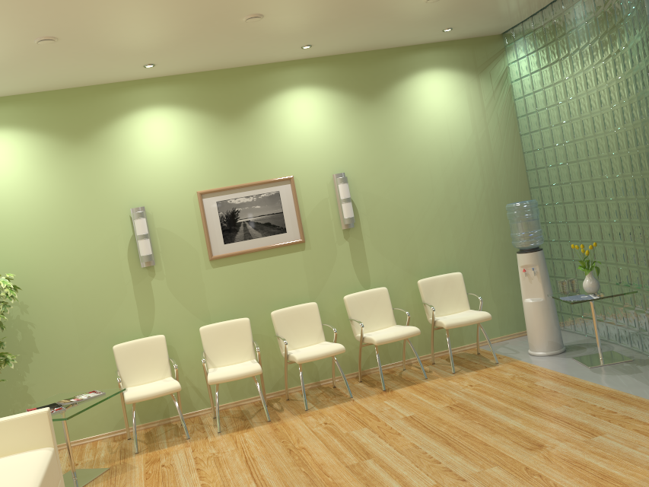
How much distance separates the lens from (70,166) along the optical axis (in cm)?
632

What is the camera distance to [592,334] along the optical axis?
7016 mm

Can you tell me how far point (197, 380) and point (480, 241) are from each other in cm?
337

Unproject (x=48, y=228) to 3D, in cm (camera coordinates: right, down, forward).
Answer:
(-260, -14, 627)

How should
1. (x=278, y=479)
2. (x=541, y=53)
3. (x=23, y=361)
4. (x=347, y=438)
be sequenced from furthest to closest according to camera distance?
1. (x=541, y=53)
2. (x=23, y=361)
3. (x=347, y=438)
4. (x=278, y=479)

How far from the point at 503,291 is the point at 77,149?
4715 mm

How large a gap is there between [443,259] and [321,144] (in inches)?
71.8

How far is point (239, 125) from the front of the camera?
676 cm

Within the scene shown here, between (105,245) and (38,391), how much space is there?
1.49m

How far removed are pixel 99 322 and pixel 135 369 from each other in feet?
1.92

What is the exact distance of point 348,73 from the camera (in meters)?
7.07

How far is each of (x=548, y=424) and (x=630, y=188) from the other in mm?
2220

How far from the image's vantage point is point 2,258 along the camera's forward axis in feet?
20.2

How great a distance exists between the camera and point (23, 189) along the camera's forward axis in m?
6.21

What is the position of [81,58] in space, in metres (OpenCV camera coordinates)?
(-1.99, -1.52, 5.42)

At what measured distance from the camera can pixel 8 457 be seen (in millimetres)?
4488

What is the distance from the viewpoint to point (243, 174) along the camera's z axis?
677 centimetres

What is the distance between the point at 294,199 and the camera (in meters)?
6.89

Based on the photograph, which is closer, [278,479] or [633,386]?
[278,479]

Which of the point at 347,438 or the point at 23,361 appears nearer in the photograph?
the point at 347,438

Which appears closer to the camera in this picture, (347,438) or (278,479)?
(278,479)

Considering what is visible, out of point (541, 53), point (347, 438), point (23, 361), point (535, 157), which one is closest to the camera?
point (347, 438)

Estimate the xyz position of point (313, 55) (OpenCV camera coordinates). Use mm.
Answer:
(-118, -1926, 6887)
